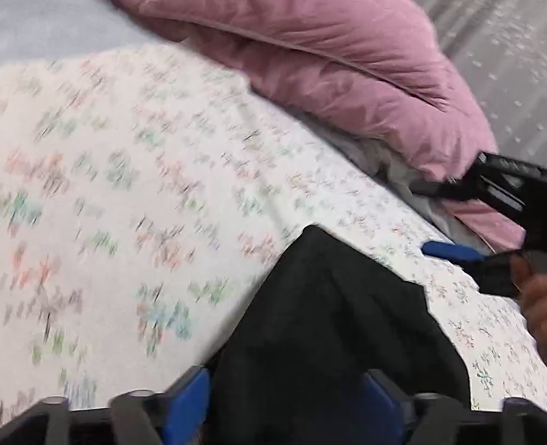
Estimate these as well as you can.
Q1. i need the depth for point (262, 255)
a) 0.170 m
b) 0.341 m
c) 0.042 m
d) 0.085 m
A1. b) 0.341 m

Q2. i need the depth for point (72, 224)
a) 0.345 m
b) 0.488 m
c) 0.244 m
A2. c) 0.244 m

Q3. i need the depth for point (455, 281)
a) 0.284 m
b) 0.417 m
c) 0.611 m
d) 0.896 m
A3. c) 0.611 m

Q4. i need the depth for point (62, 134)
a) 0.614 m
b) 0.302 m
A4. b) 0.302 m

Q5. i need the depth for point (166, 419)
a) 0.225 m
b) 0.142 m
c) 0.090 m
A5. c) 0.090 m

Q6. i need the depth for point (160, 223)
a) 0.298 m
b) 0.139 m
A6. a) 0.298 m

